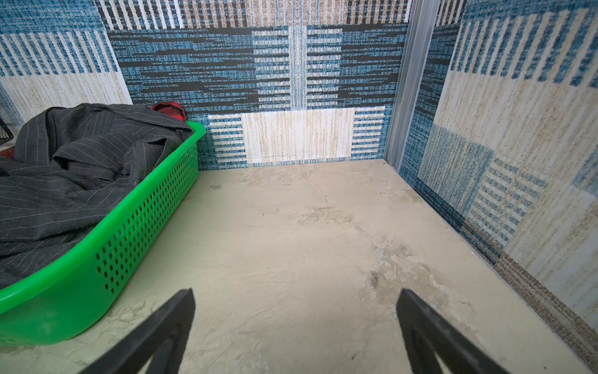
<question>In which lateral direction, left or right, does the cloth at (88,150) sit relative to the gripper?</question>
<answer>Left for the cloth at (88,150).</answer>
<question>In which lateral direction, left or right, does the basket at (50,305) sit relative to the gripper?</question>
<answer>Left for the basket at (50,305).</answer>
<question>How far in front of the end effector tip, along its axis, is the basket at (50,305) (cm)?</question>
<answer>5.0 centimetres more.</answer>
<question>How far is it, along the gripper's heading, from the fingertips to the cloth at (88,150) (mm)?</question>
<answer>255 millimetres forward.</answer>
